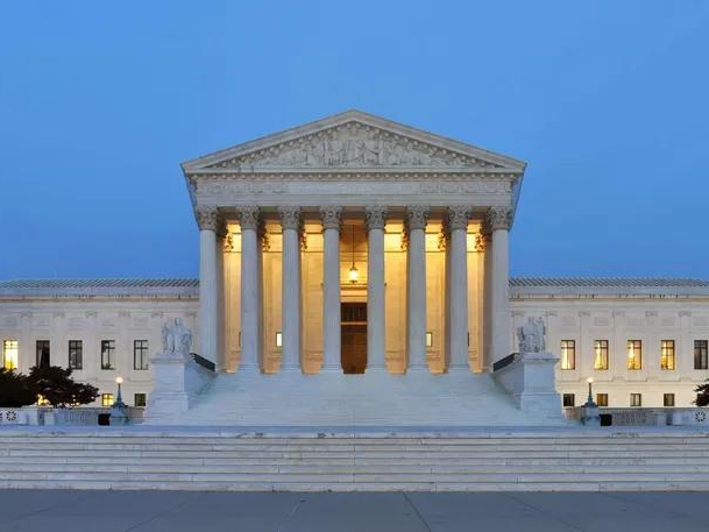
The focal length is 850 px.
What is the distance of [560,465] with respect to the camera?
23.7m

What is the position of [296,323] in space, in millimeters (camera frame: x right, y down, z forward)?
(-3624, 3548, 52695)

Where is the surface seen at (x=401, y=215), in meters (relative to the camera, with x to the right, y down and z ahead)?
(3.06, -3.29, 55.65)

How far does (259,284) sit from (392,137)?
41.8 ft

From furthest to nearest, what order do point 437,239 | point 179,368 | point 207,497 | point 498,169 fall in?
point 437,239 → point 498,169 → point 179,368 → point 207,497

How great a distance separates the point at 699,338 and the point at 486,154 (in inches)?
1104

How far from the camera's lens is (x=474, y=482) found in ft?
75.1

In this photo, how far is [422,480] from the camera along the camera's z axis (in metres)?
22.9

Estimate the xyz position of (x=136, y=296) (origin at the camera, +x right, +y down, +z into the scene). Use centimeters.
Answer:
(-1749, 243, 6804)

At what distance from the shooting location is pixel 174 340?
146ft

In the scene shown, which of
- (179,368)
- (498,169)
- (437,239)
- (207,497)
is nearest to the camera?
(207,497)

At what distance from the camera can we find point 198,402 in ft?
147

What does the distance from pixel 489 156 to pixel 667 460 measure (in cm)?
3162

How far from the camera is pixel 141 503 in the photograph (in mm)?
19854

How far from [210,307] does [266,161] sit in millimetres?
9884

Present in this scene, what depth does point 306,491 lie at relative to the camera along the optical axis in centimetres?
2239

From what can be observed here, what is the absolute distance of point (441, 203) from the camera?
175 feet

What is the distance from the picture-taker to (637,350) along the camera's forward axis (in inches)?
2683

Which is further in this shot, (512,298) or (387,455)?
(512,298)

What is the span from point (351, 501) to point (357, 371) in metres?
42.0

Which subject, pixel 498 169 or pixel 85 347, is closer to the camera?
pixel 498 169

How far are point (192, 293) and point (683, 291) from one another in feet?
130

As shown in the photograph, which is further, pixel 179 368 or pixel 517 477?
pixel 179 368
